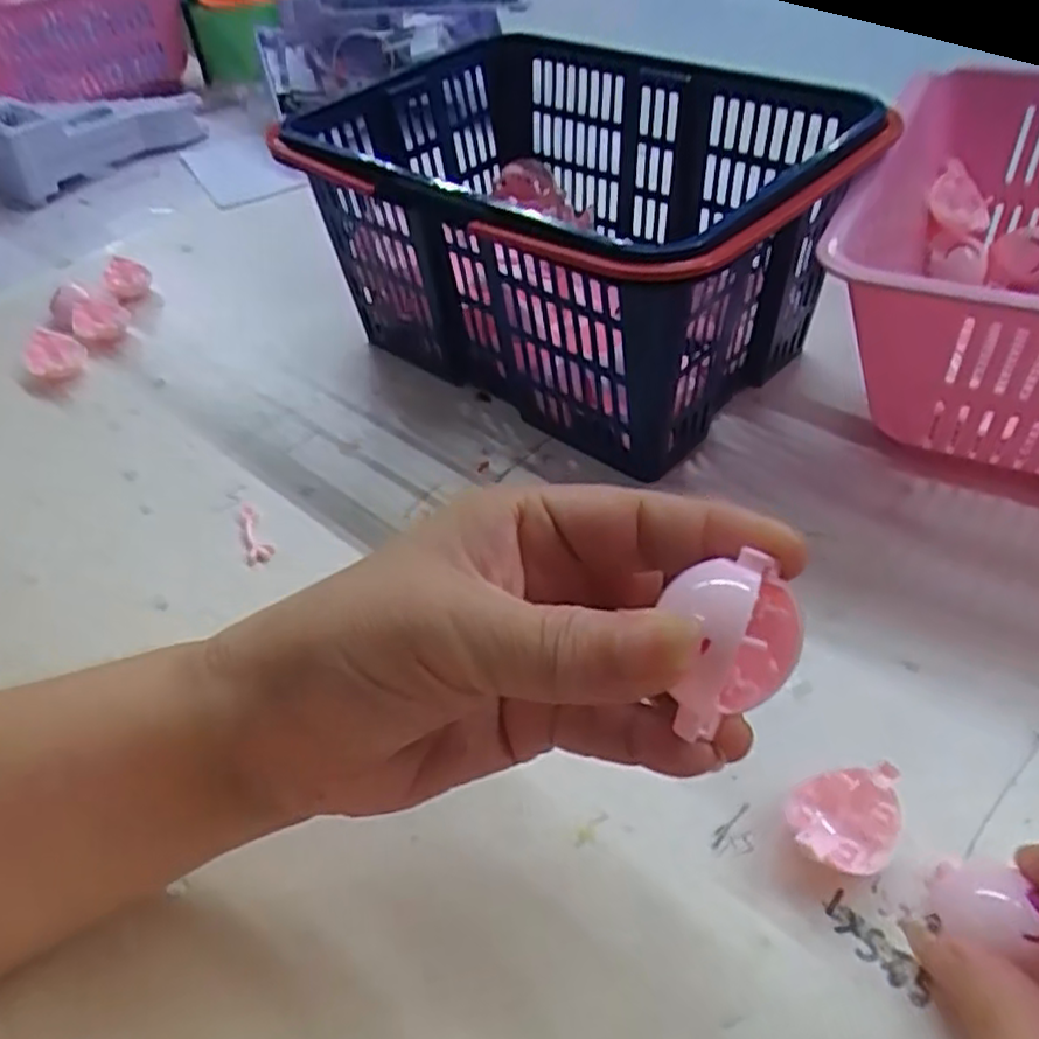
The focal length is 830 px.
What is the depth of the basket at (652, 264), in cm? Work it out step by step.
Edges: (268, 140), (894, 140)
Physical size ~ 29.4 cm
Size in pixels = 894 - 268 = 626 px
Distance = focal length * physical size / size in pixels = 830 * 29.4 / 626 = 39.0 cm
